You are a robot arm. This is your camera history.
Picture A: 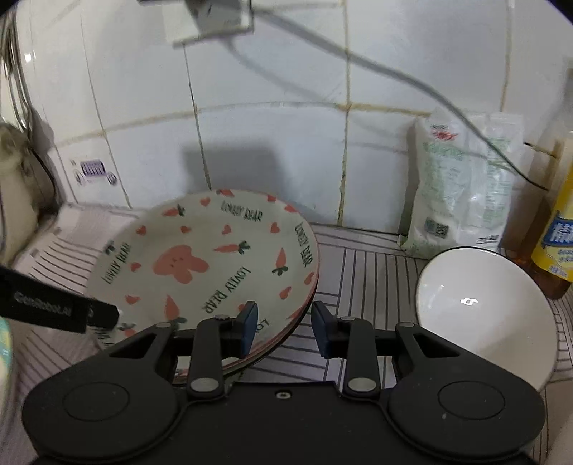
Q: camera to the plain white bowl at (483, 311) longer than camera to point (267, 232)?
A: no
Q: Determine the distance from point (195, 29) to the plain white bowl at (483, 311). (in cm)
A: 33.9 centimeters
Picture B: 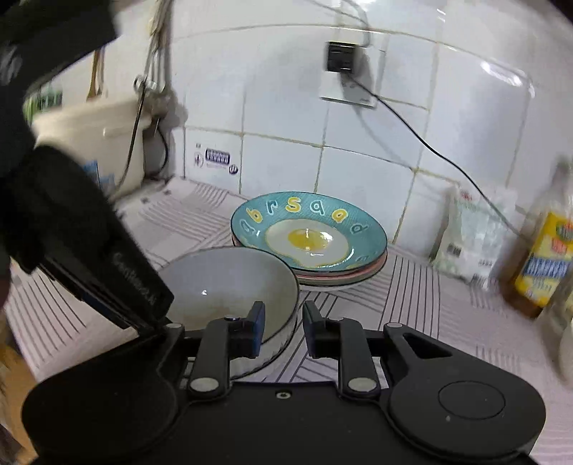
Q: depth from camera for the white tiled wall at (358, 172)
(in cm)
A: 39.4 centimeters
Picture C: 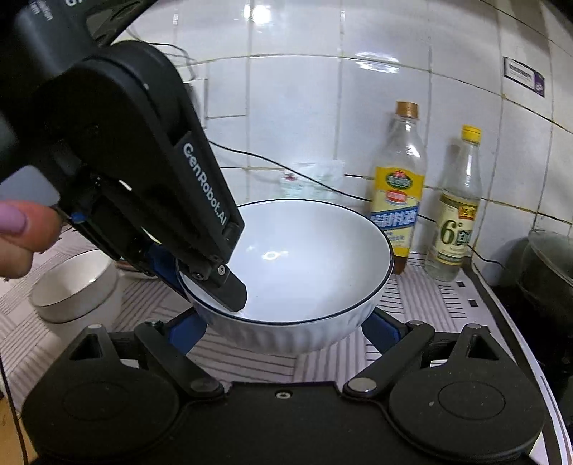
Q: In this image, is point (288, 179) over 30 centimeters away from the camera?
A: yes
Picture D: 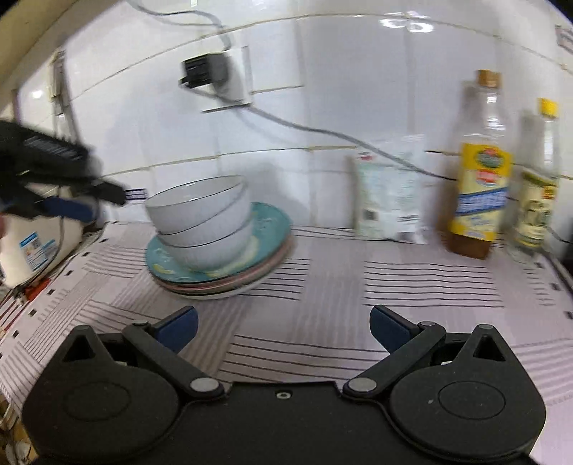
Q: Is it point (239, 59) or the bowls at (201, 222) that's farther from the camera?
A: point (239, 59)
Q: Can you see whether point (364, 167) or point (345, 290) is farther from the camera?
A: point (364, 167)
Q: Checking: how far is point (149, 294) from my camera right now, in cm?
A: 32.5 centimeters
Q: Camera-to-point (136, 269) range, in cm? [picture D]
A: 37.4 centimeters
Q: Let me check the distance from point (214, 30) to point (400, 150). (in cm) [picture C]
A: 37.8 centimeters
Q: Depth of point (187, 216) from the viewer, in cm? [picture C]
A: 8.6 centimeters
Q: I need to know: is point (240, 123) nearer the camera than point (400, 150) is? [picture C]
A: no
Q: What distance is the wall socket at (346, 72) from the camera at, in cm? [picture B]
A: 26.5 centimeters
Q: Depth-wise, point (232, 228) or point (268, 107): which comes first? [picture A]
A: point (268, 107)
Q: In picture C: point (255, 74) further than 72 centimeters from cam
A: no
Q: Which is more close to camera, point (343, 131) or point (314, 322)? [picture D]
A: point (314, 322)
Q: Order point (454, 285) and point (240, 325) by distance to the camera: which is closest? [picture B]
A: point (240, 325)
